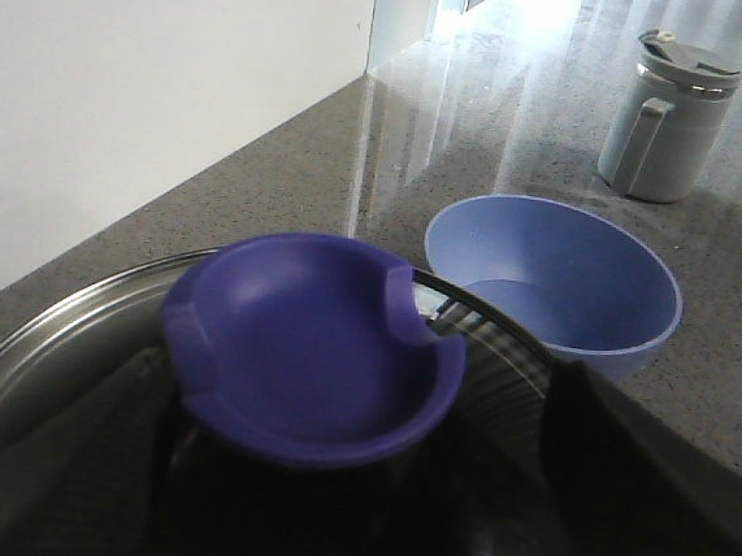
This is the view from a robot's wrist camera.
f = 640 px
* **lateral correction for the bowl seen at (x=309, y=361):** left
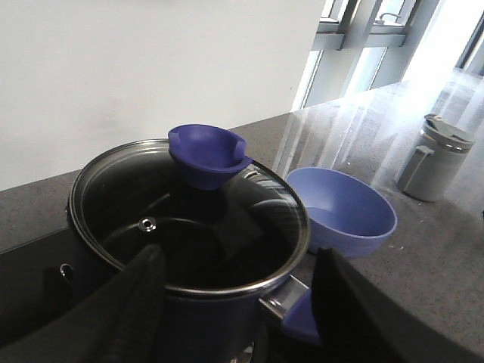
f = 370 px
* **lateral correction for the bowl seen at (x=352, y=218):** right
